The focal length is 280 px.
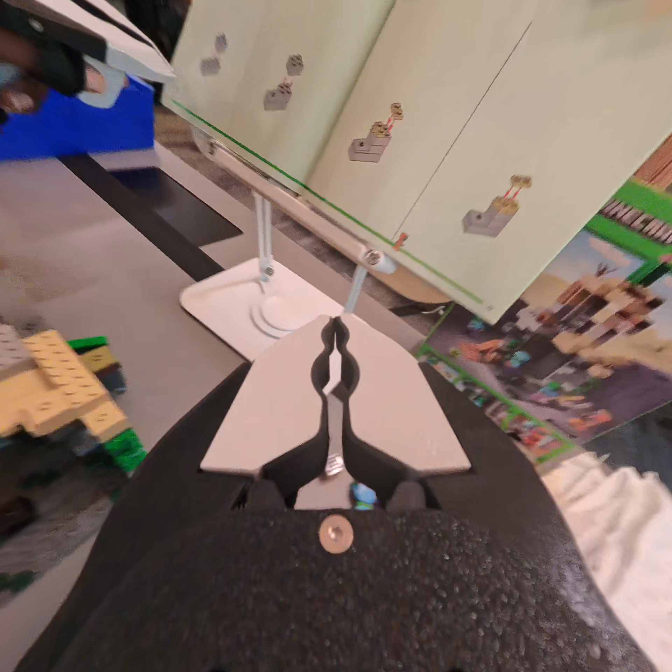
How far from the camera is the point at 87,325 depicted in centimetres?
29.8

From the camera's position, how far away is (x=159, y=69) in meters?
0.228

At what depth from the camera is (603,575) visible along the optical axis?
0.221 m

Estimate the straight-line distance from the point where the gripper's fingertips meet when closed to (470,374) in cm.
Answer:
24.5

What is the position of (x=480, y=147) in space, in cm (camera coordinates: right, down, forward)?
(9.0, -11.8, 17.7)

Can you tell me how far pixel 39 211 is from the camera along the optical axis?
0.384m

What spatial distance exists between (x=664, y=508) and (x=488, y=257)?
0.990 ft

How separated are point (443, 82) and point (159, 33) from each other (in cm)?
396.1

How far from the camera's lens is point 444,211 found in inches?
7.51

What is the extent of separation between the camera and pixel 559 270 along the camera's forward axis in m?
0.240

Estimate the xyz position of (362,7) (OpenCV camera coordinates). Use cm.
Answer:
(1.8, -22.4, 19.2)

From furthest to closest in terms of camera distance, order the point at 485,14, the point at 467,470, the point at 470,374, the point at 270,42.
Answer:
the point at 470,374 → the point at 270,42 → the point at 485,14 → the point at 467,470

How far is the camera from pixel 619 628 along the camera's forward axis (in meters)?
0.043

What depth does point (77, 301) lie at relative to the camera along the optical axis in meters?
0.313

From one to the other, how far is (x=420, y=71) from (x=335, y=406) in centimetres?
29.0

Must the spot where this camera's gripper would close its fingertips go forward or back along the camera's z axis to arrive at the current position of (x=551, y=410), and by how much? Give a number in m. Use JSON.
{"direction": "forward", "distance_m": 0.152}

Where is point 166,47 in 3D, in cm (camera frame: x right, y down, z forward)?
(-164.9, -280.4, 273.6)

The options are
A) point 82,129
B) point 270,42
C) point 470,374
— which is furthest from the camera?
point 82,129

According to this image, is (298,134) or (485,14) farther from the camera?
(298,134)

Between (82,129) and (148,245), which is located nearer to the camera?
(148,245)

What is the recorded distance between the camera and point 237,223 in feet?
1.653

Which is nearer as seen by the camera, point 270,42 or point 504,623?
point 504,623

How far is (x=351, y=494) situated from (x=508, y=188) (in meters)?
0.272

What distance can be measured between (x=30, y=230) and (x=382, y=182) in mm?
454

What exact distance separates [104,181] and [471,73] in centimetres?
56.3

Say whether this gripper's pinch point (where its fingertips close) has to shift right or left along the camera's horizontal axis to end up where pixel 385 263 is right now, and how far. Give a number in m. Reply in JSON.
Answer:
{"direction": "right", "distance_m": 0.038}

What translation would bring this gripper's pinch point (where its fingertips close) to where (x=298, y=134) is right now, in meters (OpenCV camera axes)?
(-0.029, -0.149, 0.077)
